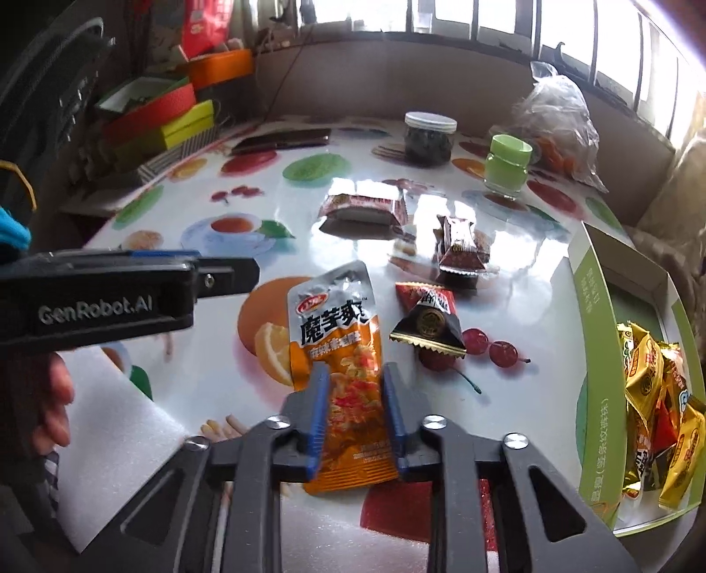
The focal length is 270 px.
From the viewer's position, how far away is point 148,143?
353mm

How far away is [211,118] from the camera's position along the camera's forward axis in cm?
43.9

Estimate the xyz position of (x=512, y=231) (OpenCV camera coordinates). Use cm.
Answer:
(15.1, -6.5, 21.9)

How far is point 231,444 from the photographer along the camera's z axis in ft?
0.23

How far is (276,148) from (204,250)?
0.819ft

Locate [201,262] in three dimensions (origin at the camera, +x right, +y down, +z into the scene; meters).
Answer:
(-0.063, -0.016, 0.100)

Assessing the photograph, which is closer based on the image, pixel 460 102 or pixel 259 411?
pixel 259 411

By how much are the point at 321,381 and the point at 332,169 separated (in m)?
0.27

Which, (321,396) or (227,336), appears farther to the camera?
(227,336)

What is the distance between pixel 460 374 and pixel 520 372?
4.0 cm

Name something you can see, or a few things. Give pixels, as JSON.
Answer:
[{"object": "checked sleeve", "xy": [51, 476]}]

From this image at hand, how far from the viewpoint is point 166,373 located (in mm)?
136

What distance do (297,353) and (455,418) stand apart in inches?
3.48

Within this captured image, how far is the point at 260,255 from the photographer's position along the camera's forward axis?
199mm

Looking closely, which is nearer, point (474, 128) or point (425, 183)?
point (425, 183)

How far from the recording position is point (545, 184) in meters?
0.31

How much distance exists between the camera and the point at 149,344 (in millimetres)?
148

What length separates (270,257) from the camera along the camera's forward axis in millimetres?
197
